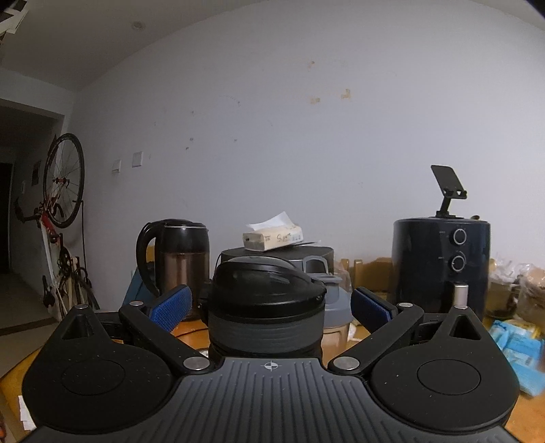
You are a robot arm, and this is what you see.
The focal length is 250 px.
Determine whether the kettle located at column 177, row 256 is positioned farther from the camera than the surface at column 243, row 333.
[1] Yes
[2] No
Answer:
1
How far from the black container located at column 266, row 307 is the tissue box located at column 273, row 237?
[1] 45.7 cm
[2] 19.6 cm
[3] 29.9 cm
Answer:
1
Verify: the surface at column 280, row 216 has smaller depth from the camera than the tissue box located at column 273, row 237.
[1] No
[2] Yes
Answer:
1
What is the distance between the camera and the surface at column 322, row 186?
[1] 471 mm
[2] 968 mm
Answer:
2
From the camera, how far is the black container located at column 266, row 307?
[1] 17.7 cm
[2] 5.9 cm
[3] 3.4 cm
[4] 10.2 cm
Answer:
4
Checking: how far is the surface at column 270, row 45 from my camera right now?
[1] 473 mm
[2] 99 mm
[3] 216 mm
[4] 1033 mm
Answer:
4
